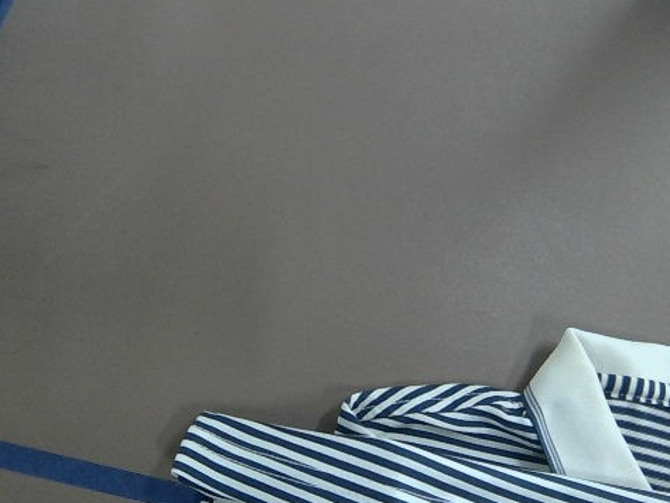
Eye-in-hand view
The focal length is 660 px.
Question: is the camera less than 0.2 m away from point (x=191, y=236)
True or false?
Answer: false

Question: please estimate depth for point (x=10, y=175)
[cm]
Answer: approximately 29.0 cm

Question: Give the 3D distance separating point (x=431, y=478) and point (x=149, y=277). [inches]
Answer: approximately 5.8 in

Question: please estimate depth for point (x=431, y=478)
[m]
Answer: approximately 0.263 m

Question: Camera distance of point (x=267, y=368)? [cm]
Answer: approximately 28.8 cm

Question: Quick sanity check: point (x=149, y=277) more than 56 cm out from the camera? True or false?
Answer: false

